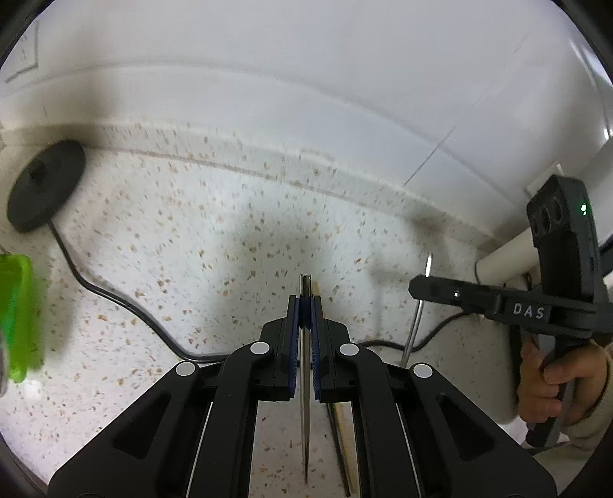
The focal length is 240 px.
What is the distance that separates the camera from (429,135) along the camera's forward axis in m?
0.228

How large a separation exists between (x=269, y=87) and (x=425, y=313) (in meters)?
0.325

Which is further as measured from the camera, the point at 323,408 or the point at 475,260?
the point at 475,260

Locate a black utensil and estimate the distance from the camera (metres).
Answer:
[338,446], 0.167 metres

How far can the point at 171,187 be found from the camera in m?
0.239

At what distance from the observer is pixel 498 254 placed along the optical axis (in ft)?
1.020

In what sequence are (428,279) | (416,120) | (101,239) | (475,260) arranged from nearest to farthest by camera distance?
(428,279), (101,239), (416,120), (475,260)

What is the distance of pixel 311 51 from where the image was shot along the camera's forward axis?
163mm

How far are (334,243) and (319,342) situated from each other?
0.199 meters

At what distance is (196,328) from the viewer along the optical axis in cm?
18.5

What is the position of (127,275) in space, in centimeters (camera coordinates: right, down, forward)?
(-16.8, 2.5, 18.0)

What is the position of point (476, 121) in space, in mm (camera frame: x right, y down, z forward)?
(206, -152, 194)

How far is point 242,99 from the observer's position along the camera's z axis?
21.1 centimetres

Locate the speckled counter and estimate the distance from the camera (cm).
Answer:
[215, 245], 22.7 cm

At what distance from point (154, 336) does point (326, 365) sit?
16.9cm

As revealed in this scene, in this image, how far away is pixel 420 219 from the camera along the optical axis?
0.342 m

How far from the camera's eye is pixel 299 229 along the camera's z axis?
270 mm

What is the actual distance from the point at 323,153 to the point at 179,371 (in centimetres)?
26.9

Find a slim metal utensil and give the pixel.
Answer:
[305,402]

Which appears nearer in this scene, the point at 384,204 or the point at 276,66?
the point at 276,66
